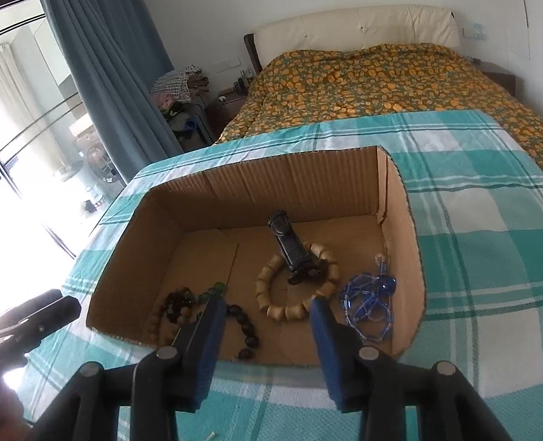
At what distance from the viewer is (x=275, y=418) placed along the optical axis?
17.3cm

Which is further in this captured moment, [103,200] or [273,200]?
[103,200]

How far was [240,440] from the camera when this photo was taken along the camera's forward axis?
163 millimetres

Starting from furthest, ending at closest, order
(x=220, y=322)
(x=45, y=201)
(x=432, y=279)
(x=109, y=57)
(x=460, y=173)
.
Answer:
1. (x=45, y=201)
2. (x=109, y=57)
3. (x=460, y=173)
4. (x=432, y=279)
5. (x=220, y=322)

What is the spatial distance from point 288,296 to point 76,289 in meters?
0.397

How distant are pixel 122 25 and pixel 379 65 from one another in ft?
6.622

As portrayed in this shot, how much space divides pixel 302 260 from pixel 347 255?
62 mm

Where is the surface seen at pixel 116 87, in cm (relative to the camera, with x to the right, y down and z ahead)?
(-100.6, -88.6, 136.5)

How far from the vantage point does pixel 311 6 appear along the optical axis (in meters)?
1.596

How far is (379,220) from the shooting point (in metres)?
0.283

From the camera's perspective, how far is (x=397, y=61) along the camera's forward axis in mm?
1448

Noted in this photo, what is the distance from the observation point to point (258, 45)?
1.832 meters

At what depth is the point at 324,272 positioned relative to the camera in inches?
9.89

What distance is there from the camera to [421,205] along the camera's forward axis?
0.284m

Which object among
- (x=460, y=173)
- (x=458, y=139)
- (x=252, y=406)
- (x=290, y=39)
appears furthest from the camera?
(x=290, y=39)

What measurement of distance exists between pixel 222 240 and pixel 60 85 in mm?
2941

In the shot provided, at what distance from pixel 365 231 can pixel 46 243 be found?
1904mm

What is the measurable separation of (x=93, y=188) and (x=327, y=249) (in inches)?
114.57

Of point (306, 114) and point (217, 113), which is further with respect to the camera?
point (217, 113)

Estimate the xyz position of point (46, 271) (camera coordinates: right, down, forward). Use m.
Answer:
(-1.574, 0.339, 1.345)

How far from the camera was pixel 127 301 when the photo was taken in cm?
26.4

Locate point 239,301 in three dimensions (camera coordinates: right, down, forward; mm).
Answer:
(-33, 85, 267)
